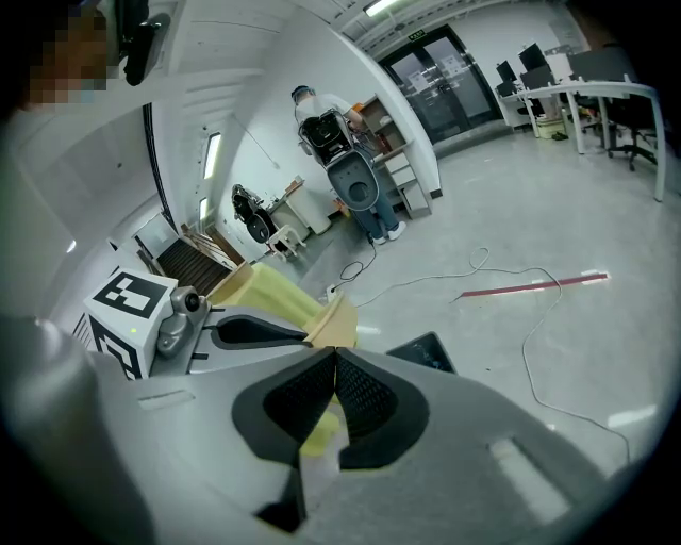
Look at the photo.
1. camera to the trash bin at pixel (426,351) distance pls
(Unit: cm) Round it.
roughly 47 centimetres
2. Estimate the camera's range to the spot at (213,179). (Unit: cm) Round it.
roughly 319 centimetres
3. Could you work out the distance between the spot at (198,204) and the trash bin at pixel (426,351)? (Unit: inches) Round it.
roughly 219 inches
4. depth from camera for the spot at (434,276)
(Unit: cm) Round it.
roughly 92 centimetres
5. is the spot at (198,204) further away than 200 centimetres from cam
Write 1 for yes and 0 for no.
1
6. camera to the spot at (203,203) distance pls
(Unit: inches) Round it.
roughly 130 inches
